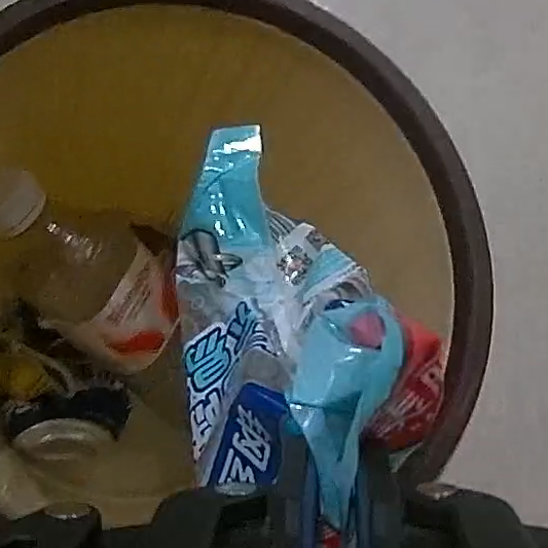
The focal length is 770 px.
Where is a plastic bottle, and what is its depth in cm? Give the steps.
Position in the image: (85, 271)
Edge pixels: (58, 329), (136, 235)
Span in the image = √((136 - 58)² + (329 - 235)²) = 122 px
Real span ≈ 6.3 cm
Distance from the camera = focal length × real span / span in the image = 770 × 6.3 / 122 = 39.8 cm
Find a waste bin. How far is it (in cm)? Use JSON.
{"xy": [103, 81], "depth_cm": 31.0}
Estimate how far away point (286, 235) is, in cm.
14.6
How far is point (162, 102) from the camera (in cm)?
33.8
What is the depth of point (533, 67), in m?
0.700
